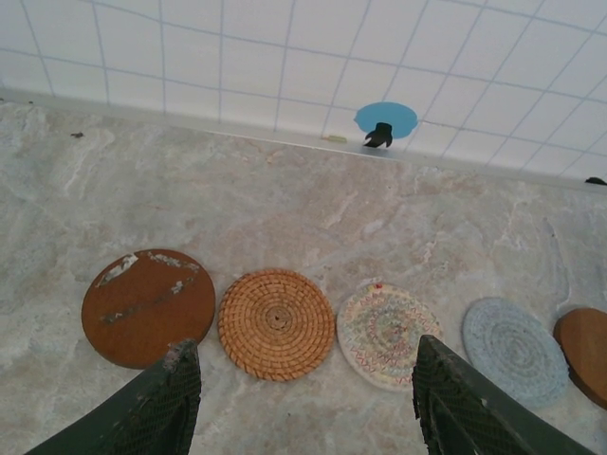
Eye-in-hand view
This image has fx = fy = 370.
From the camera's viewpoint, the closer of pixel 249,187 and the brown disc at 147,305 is the brown disc at 147,305.
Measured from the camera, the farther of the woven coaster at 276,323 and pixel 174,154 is pixel 174,154.
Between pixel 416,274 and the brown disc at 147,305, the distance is 27.4 cm.
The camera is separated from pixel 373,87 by 48.8 cm.
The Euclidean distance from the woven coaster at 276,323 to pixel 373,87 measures 33.2 cm.
